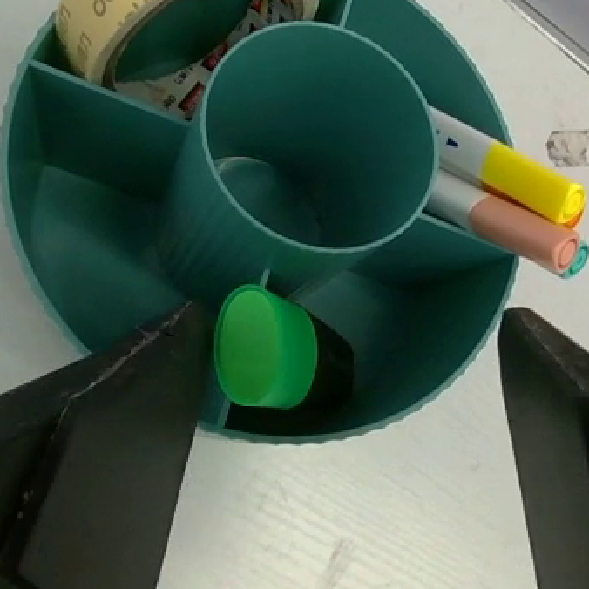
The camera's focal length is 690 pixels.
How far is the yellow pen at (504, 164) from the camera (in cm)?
19.5
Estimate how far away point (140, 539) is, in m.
0.119
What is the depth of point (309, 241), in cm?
25.8
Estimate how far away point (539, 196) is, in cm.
19.1
